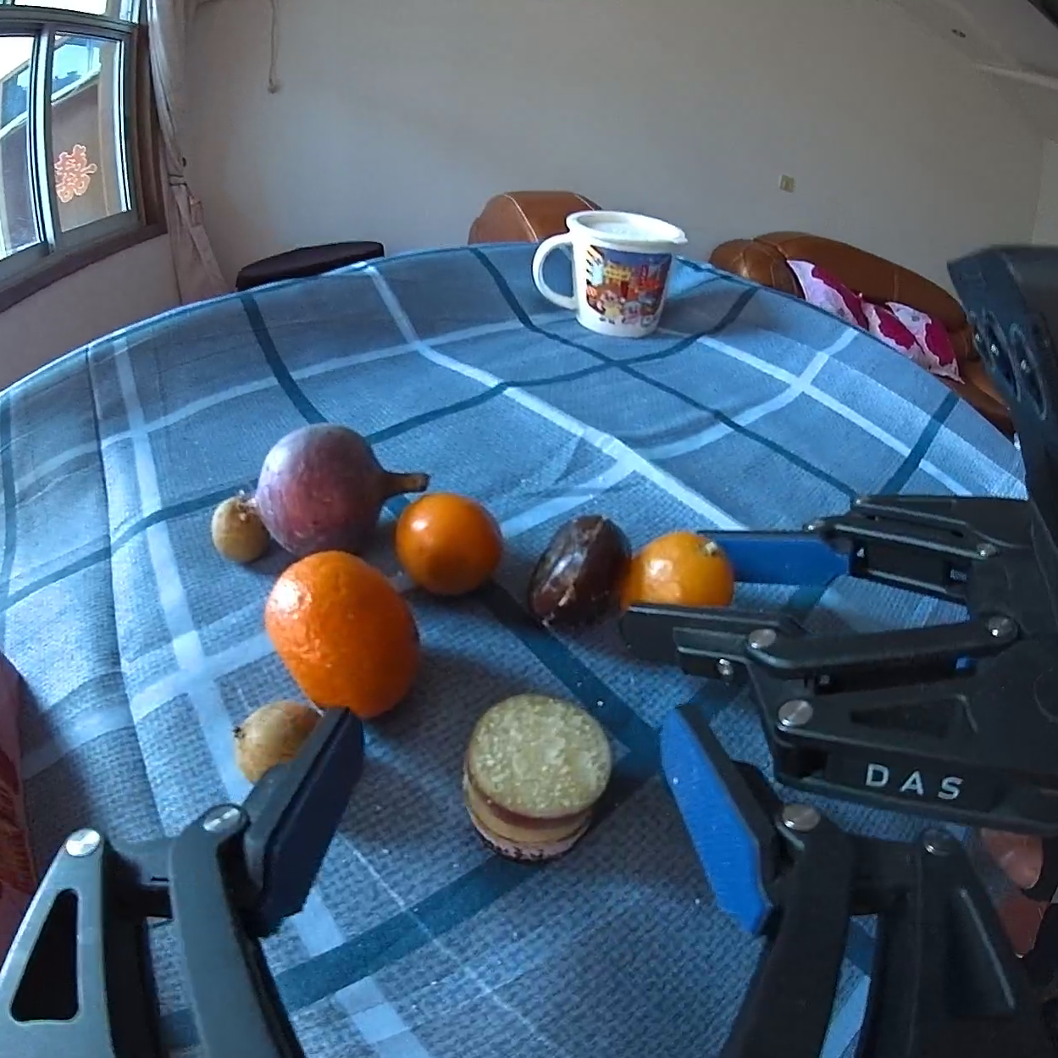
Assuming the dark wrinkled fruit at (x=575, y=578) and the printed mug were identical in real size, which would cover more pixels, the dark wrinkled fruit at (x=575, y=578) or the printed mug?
The dark wrinkled fruit.
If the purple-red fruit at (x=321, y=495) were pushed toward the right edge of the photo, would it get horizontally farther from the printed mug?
No.
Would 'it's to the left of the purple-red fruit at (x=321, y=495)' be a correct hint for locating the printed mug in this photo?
No.
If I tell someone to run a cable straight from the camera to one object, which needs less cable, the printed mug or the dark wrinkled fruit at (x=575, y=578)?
The dark wrinkled fruit.
